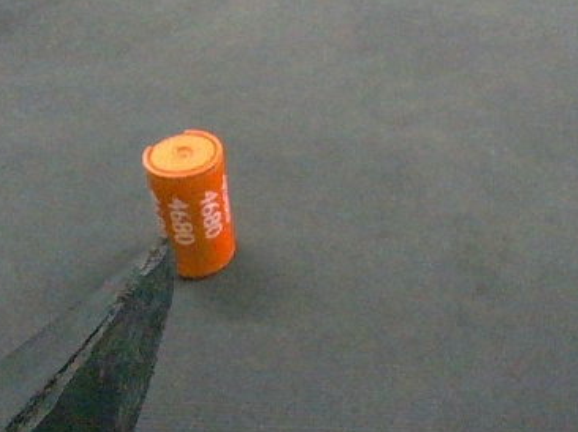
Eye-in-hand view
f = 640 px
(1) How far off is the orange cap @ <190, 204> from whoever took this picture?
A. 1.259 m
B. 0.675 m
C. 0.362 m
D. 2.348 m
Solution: C
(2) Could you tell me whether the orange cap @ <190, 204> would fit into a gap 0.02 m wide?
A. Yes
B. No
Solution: B
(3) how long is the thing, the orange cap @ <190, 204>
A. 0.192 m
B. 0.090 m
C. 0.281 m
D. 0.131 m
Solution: B
